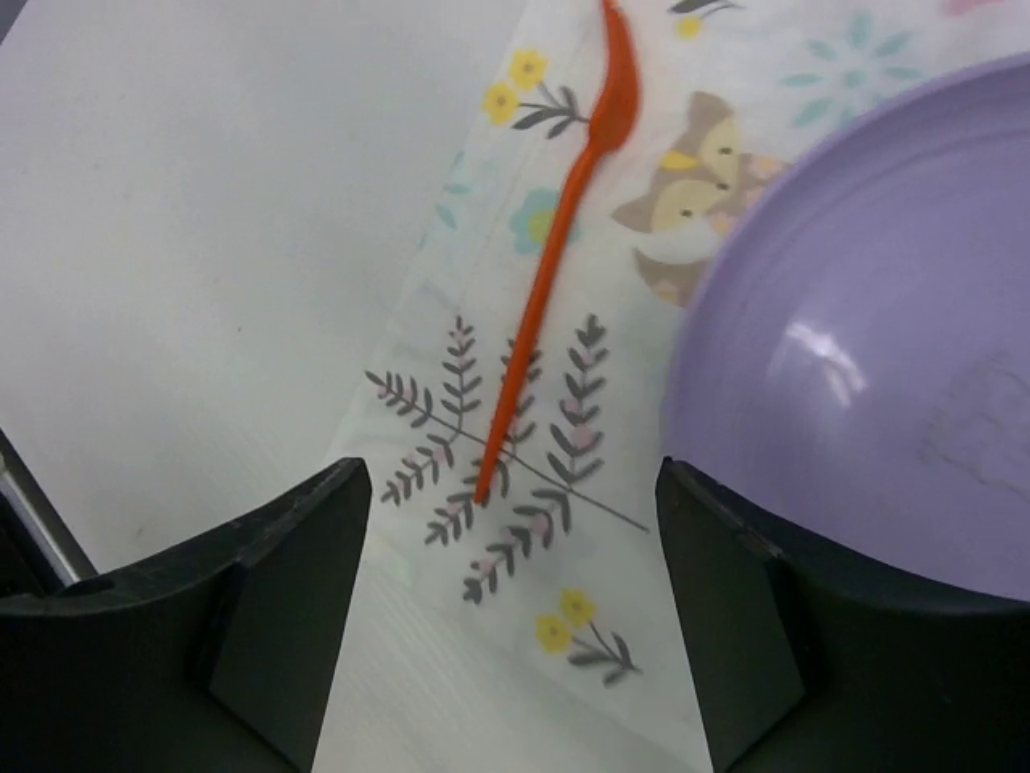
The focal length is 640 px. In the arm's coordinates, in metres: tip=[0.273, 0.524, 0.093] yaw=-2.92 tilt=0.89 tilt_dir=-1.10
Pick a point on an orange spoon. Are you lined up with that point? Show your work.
Orange spoon: pixel (617, 105)
Spot straight below the gripper: (576, 444)
Error right in the image ~ 0.016 m
Error up in the image ~ 0.114 m
Image right, in the arm's axes = (cos(yaw), sin(yaw)) = (cos(-2.92), sin(-2.92)) = (-0.976, -0.220)
Image up, in the arm's axes = (-sin(yaw), cos(yaw)) = (0.220, -0.976)
Move = error right * image right + error up * image up = 0.016 * (-0.976, -0.220) + 0.114 * (0.220, -0.976) = (0.009, -0.115) m
New position = tip + move = (0.273, 0.524) + (0.009, -0.115) = (0.282, 0.409) m
Distance to move = sqrt(0.009**2 + (-0.115)**2) = 0.115 m
Lined up (within 0.02 m)? 0.115 >= 0.02, so no
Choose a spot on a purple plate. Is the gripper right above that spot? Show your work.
Purple plate: pixel (848, 387)
Spot straight below the gripper: (576, 444)
Error right in the image ~ 0.085 m
Error up in the image ~ 0.020 m
Image right, in the arm's axes = (cos(yaw), sin(yaw)) = (cos(-2.92), sin(-2.92)) = (-0.976, -0.220)
Image up, in the arm's axes = (-sin(yaw), cos(yaw)) = (0.220, -0.976)
Move = error right * image right + error up * image up = 0.085 * (-0.976, -0.220) + 0.020 * (0.220, -0.976) = (-0.079, -0.038) m
New position = tip + move = (0.273, 0.524) + (-0.079, -0.038) = (0.194, 0.486) m
Distance to move = sqrt((-0.079)**2 + (-0.038)**2) = 0.088 m
Lined up (within 0.02 m)? 0.088 >= 0.02, so no
